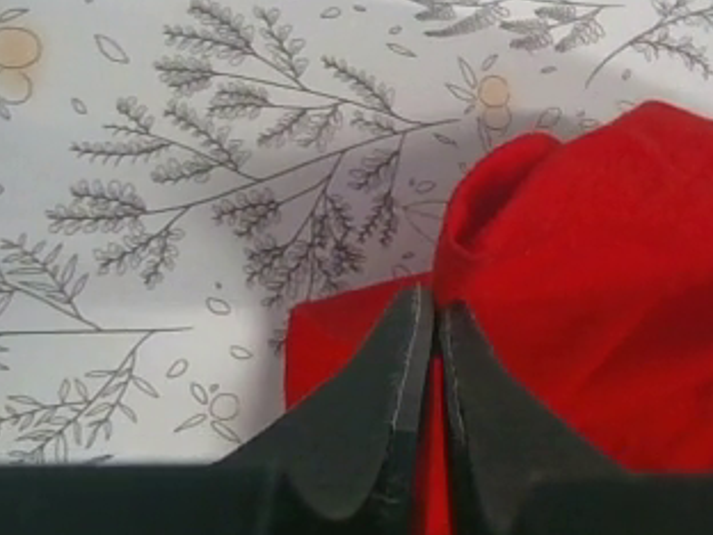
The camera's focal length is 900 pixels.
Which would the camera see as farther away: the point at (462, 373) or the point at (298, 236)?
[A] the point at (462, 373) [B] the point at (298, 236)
[B] the point at (298, 236)
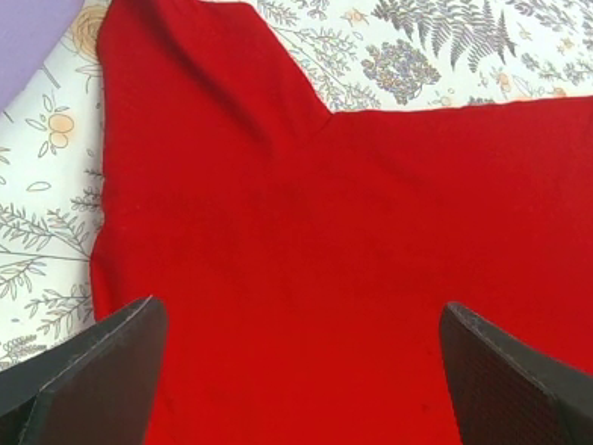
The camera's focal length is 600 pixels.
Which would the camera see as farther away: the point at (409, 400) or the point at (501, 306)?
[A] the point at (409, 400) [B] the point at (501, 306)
[B] the point at (501, 306)
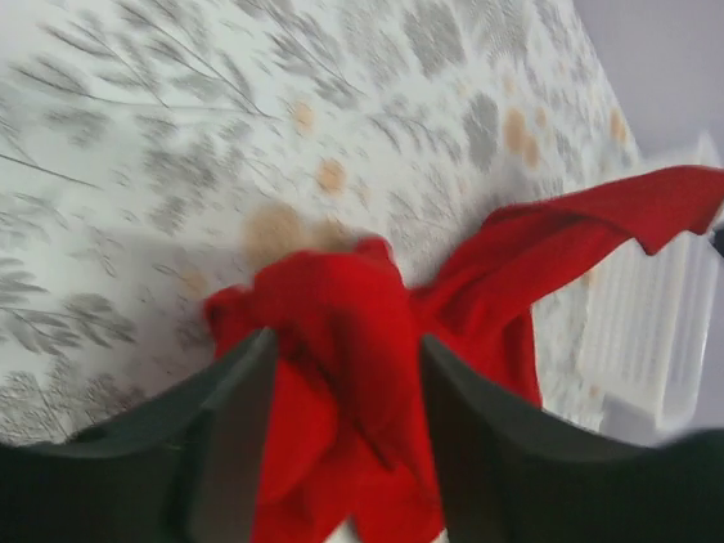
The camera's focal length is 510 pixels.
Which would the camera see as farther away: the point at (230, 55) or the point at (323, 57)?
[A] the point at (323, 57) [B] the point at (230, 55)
[A] the point at (323, 57)
